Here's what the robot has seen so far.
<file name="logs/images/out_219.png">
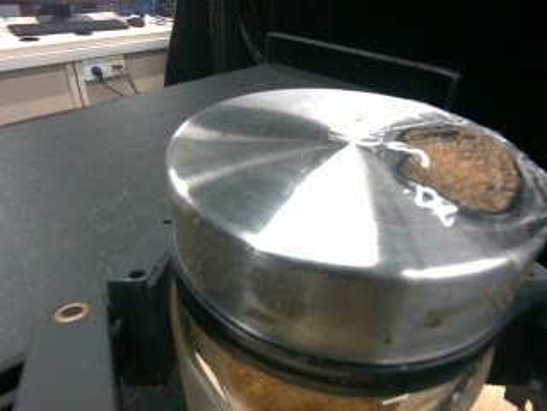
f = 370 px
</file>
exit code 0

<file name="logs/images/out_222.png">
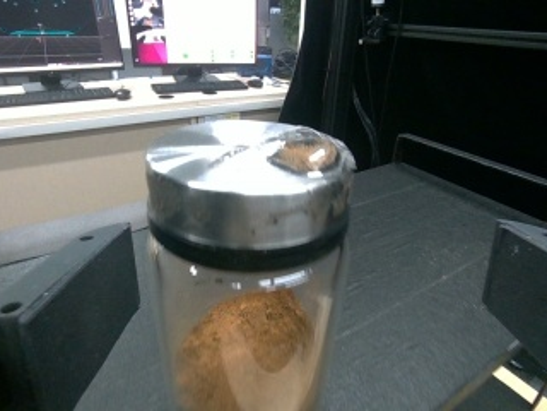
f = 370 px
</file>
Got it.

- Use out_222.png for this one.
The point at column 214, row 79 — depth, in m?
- It's roughly 1.90 m from the lens.
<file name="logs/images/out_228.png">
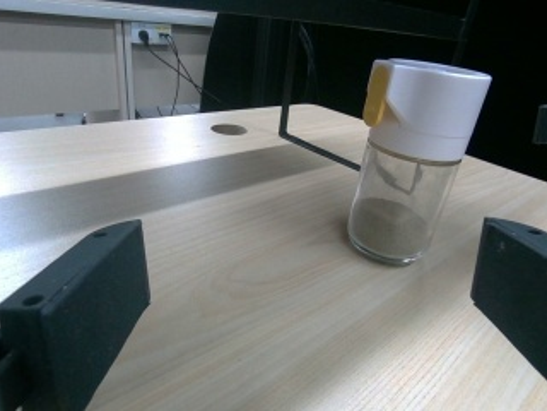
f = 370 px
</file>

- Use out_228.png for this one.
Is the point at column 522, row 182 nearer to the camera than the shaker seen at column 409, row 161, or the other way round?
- The shaker seen at column 409, row 161.
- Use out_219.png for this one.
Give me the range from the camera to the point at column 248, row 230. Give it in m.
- I'd estimate 0.05 m.
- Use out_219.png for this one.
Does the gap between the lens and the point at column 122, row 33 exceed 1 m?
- yep
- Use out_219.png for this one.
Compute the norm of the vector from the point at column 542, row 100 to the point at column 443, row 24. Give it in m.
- 0.32 m or so.
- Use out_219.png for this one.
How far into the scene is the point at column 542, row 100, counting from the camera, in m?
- That's 0.89 m.
